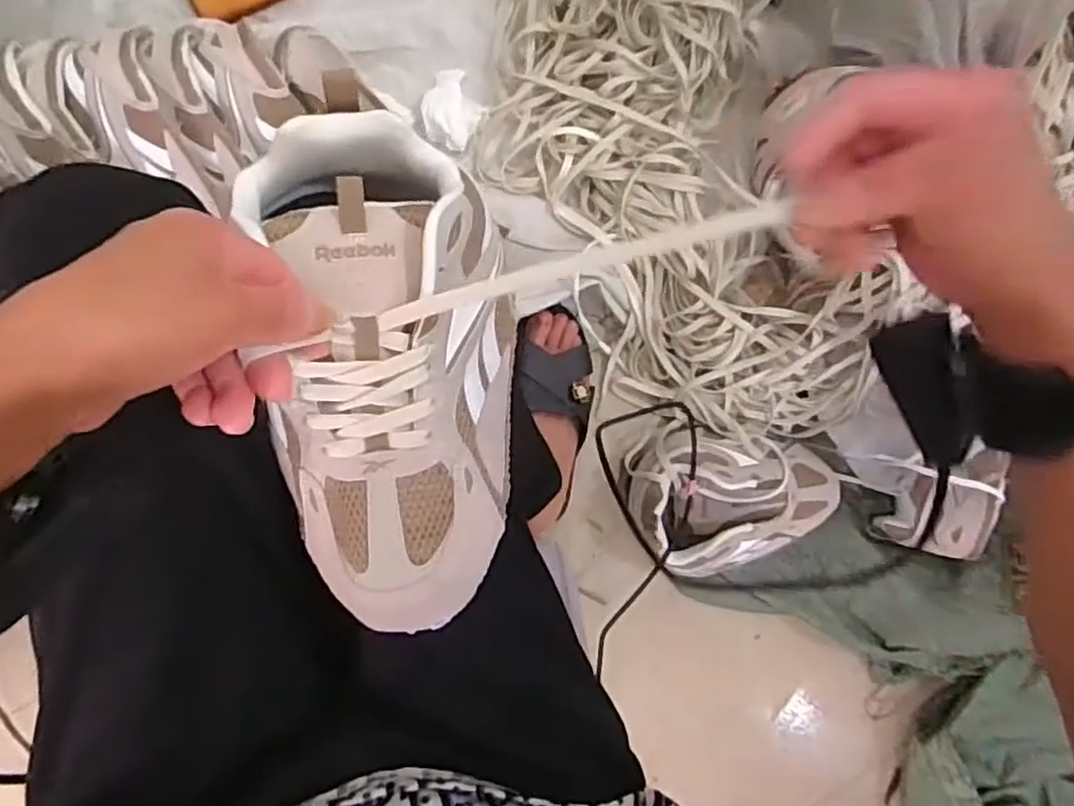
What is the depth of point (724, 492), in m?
0.66
